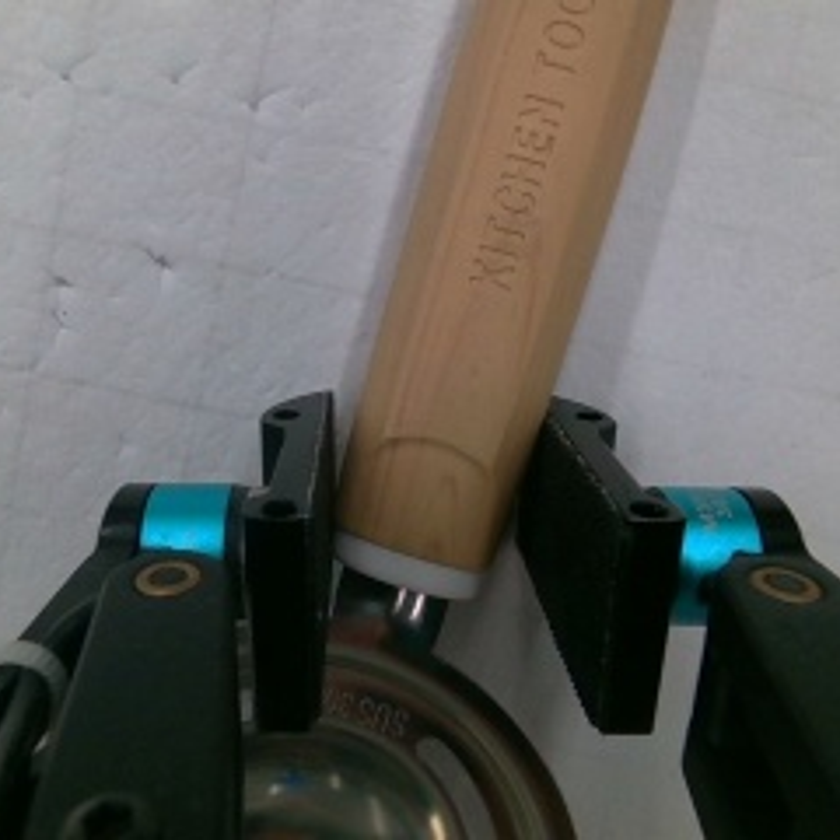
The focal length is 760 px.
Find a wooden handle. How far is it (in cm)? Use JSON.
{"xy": [554, 61], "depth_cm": 7.8}
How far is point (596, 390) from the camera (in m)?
0.109
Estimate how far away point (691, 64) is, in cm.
10.5
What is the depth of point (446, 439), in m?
0.079
